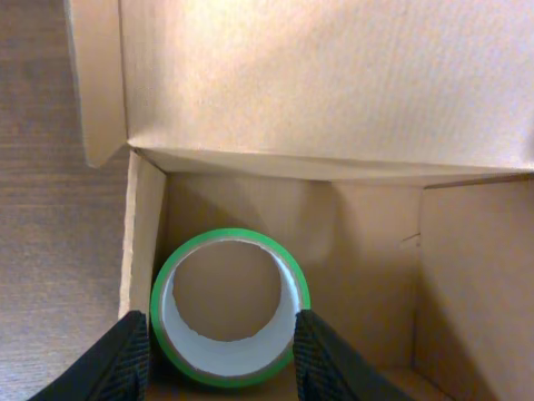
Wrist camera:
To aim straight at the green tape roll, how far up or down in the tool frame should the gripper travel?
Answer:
Down: 110 mm
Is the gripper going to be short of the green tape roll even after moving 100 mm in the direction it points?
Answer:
No
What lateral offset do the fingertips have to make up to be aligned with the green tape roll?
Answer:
Right: 1 mm
